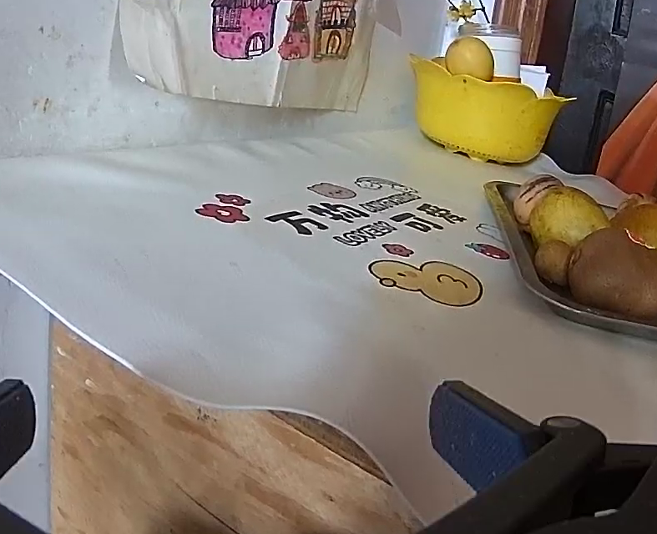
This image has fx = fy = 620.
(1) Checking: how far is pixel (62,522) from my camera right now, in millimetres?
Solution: About 509 mm
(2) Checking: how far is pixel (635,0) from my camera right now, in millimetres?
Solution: About 889 mm
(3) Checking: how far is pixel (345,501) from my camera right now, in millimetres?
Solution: About 315 mm
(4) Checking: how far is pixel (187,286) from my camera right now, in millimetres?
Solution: About 260 mm
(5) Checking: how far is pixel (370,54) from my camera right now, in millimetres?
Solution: About 702 mm
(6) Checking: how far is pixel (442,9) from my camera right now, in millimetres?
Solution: About 792 mm
